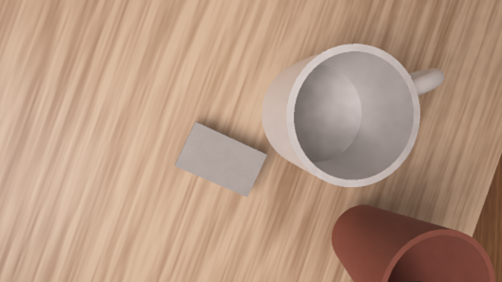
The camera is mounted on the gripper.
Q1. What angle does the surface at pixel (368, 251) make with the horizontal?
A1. 83°

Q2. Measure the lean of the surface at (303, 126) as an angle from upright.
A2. 90°

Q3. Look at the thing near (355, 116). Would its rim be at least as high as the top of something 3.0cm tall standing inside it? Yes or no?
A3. Yes

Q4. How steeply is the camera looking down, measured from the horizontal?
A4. 78°

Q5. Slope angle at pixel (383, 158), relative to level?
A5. 90°

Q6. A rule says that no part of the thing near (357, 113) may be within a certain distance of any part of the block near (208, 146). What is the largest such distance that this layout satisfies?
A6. 0.8cm

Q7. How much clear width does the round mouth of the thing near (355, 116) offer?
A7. 6.8cm

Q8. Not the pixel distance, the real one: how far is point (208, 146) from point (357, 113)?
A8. 10.6cm

